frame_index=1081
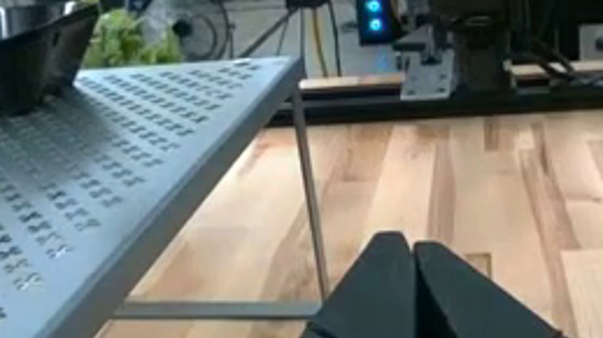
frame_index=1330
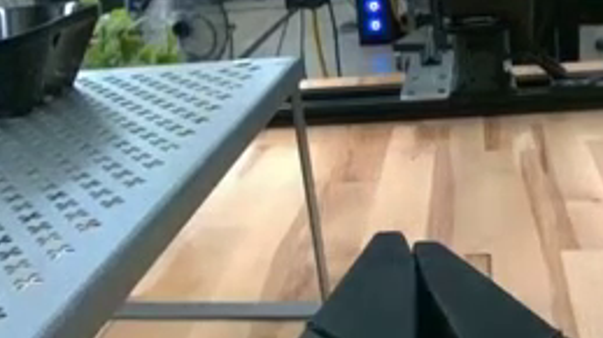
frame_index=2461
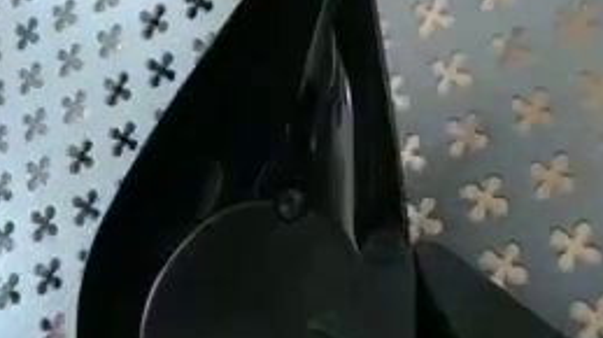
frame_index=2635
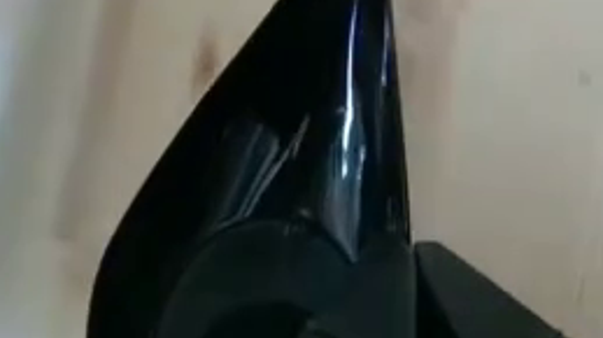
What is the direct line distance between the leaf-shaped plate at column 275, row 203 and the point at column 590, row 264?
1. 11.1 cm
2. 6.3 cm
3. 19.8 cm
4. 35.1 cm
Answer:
1.
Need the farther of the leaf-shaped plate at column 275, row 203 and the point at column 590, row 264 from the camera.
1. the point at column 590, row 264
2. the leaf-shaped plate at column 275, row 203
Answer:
1.
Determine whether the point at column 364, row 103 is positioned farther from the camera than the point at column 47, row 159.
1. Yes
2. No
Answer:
2.
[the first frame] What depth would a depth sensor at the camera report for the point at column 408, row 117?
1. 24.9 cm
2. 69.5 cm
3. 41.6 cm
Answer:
2.
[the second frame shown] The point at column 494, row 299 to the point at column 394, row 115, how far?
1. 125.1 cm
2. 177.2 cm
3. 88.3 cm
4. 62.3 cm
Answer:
4.
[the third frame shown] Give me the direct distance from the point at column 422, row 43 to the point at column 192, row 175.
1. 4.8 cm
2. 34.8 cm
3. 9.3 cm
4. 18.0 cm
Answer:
1.
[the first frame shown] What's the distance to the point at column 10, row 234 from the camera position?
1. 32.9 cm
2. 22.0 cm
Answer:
2.
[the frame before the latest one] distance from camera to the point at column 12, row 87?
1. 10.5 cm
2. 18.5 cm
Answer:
2.
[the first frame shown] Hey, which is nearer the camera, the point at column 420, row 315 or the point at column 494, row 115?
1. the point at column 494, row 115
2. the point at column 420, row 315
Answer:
2.
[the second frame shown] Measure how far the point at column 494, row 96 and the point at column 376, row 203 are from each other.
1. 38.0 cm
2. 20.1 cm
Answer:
2.
